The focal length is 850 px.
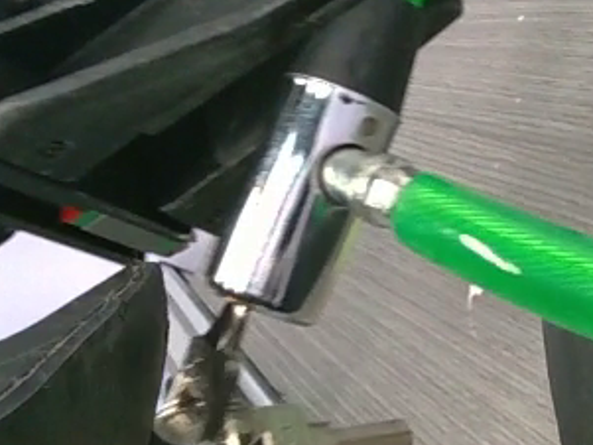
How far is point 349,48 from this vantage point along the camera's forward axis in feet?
0.473

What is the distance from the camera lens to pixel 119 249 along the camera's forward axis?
19.1 cm

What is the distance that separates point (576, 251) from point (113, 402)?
0.066m

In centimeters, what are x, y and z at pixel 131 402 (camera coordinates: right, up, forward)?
(-2.4, -2.7, 13.1)

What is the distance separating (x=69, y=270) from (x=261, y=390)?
0.930ft

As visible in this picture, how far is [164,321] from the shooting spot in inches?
6.00

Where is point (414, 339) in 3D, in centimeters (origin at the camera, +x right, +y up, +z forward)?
(5.1, -5.0, 36.2)

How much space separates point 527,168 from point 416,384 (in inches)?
3.92

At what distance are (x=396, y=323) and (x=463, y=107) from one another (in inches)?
4.14

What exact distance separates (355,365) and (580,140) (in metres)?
0.152

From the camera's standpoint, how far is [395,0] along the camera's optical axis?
0.145 m

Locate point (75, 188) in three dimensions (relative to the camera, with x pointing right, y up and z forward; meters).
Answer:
(-0.042, 0.007, 0.168)

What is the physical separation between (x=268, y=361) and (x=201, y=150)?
12.41 inches

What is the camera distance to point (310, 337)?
0.447m

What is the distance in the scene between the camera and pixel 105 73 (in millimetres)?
149

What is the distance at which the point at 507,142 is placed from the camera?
1.157ft

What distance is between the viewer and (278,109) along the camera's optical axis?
0.486 feet

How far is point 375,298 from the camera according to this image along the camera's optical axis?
40.2 cm
